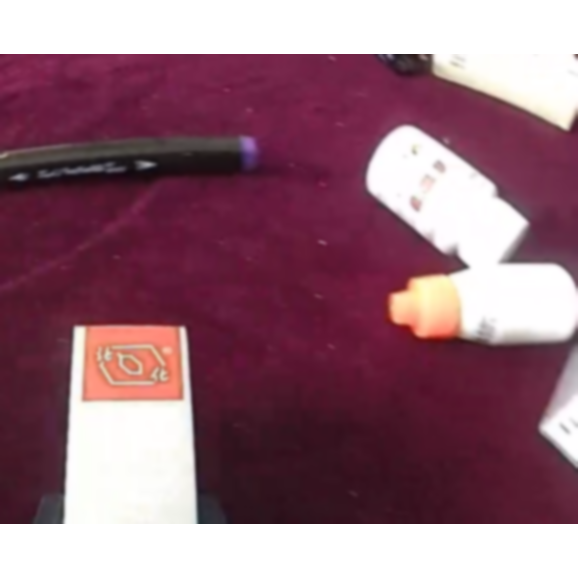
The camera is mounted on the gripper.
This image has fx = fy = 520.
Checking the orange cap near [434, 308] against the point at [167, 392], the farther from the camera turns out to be the orange cap near [434, 308].
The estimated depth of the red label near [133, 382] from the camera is 0.110 metres.
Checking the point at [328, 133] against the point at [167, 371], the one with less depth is the point at [167, 371].
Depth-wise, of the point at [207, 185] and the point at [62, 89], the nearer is the point at [207, 185].
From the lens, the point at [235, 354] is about 0.165 metres away.
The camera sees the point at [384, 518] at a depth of 0.138 metres.
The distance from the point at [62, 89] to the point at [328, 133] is 0.147 metres.
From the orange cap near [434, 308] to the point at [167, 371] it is 0.097 metres.
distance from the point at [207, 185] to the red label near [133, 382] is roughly 0.124 metres
